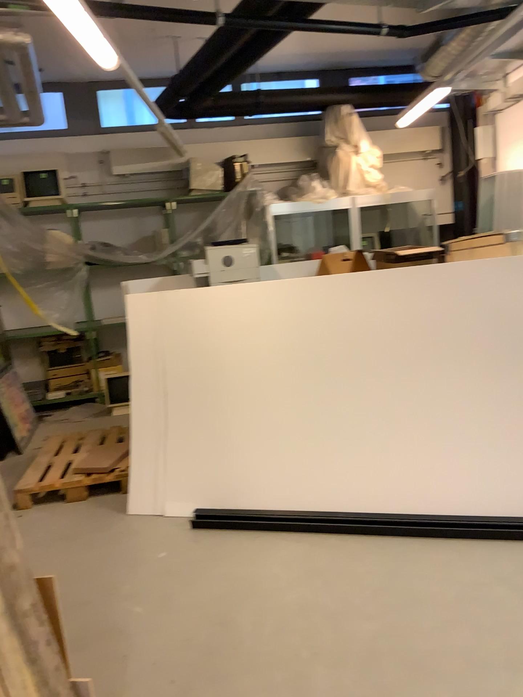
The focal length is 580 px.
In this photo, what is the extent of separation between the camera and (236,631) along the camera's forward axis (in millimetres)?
2383

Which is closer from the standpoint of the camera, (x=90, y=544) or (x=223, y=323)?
(x=90, y=544)

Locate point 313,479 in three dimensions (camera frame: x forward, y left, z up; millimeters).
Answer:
(3348, -306, -801)

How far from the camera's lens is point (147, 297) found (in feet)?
12.1

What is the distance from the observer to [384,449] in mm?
3242

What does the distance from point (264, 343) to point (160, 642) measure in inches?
66.9

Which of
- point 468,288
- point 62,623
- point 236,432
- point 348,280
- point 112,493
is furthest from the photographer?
point 112,493

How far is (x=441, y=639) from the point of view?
7.29 feet

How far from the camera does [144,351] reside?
12.1ft

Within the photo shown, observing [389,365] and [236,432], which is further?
[236,432]

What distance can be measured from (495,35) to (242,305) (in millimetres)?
2474

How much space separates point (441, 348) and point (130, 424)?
76.0 inches

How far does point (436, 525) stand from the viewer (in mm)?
3029

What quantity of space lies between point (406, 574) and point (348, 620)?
0.42 meters

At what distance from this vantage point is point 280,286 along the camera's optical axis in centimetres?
342

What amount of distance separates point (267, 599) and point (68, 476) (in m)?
1.92

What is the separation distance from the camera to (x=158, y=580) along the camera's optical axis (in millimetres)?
2814

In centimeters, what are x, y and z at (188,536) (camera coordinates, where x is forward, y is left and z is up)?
(323, 40, -109)

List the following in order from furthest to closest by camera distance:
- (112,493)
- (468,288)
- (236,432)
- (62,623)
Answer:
(112,493) → (236,432) → (468,288) → (62,623)

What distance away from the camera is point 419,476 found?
3.17m

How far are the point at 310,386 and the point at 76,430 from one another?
2.51m

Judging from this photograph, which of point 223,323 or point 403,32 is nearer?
point 223,323

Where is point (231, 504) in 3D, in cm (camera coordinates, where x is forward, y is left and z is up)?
(347, 17, -98)
